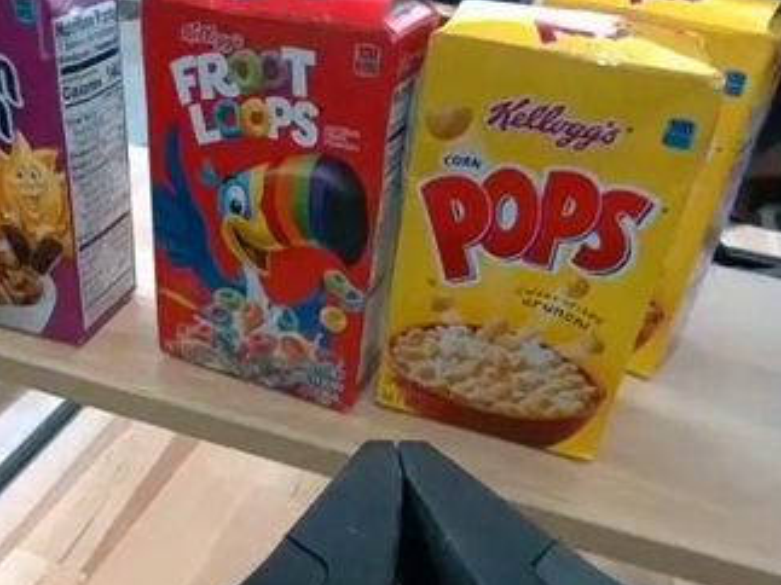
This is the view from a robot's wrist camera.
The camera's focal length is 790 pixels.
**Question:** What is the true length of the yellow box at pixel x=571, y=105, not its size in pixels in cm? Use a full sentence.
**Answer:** Measured along its longest side, the yellow box at pixel x=571, y=105 is about 12.4 centimetres.

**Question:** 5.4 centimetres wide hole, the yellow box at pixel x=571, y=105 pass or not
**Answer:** Nope.

